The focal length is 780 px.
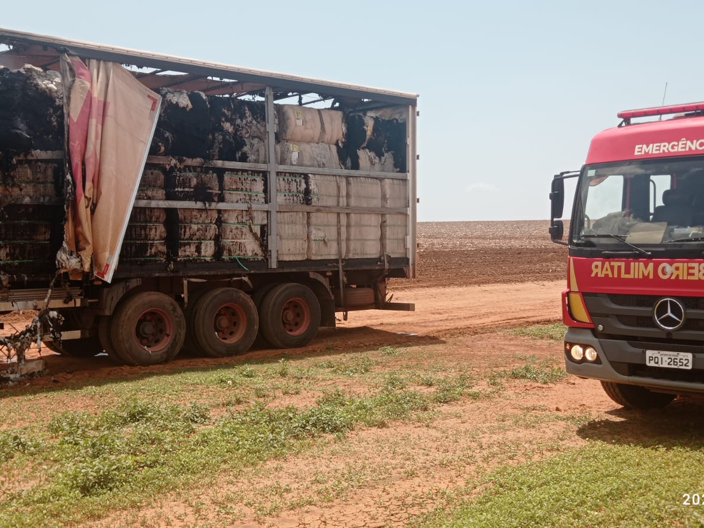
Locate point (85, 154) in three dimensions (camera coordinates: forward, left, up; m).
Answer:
(10.04, 3.40, 1.40)

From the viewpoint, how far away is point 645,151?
279 inches

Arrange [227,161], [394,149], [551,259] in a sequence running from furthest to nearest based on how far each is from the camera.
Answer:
[551,259], [394,149], [227,161]

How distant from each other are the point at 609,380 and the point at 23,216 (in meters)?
7.20

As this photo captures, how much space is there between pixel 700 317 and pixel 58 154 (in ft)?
25.5

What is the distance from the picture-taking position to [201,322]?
38.6ft

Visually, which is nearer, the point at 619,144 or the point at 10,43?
the point at 619,144

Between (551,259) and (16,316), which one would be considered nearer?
(16,316)

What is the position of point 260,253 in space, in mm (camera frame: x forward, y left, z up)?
(12325, 1438, 171)

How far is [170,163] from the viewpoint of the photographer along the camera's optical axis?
36.5 feet

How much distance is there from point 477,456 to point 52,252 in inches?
249

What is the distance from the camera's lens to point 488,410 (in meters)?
8.28

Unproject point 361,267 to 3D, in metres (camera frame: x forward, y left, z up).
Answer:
(13.78, -0.17, -0.07)

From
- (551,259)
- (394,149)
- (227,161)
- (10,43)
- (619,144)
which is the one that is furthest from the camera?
(551,259)

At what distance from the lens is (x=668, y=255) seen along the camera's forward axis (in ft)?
21.6

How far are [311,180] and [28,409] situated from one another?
19.7 feet

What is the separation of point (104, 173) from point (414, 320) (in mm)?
8303

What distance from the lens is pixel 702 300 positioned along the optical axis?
21.0ft

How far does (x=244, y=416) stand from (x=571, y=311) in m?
3.32

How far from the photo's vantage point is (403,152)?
46.7 feet

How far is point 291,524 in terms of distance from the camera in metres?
5.08

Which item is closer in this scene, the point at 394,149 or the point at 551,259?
the point at 394,149

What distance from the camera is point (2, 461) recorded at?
643cm
